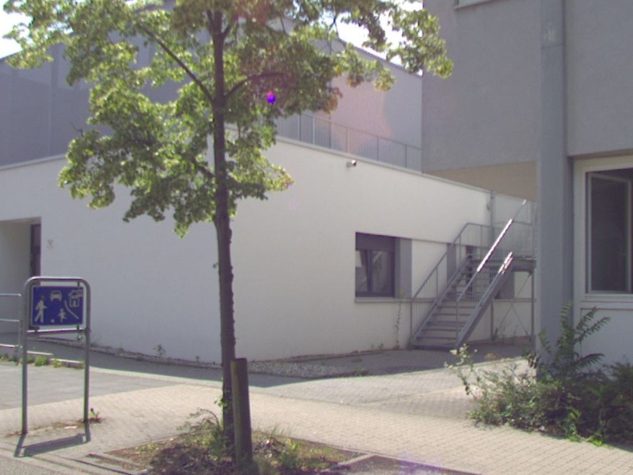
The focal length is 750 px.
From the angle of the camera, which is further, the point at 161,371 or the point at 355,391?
the point at 161,371

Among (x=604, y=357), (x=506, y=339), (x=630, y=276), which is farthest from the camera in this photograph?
(x=506, y=339)

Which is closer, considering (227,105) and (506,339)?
(227,105)

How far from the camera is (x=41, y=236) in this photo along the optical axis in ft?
58.2

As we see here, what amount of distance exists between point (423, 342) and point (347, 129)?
6034 mm

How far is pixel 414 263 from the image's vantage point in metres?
19.3

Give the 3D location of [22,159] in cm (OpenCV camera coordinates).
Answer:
(-839, -217, 2138)

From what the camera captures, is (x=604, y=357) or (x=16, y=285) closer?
(x=604, y=357)

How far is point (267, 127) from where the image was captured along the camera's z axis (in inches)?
272

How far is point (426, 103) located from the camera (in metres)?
11.1

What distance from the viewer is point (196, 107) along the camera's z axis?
22.8 ft

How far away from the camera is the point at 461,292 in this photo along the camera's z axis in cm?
2128

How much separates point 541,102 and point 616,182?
2.37m

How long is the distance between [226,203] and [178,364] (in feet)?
27.1

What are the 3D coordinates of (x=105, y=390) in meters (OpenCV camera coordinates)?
(-3.07, 2.16, 10.80)

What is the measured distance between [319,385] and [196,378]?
6.92 feet

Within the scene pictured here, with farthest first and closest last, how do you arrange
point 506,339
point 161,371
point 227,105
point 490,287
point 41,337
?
point 506,339 > point 490,287 > point 41,337 > point 161,371 > point 227,105

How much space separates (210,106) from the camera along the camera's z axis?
7.64 metres

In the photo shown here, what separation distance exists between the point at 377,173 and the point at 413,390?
7763 mm

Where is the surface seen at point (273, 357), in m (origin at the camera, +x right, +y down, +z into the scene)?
(-0.84, 2.31, 14.79)

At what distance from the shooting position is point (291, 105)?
6.05 m

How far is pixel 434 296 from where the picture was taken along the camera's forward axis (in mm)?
20045

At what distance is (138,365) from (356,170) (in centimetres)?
660
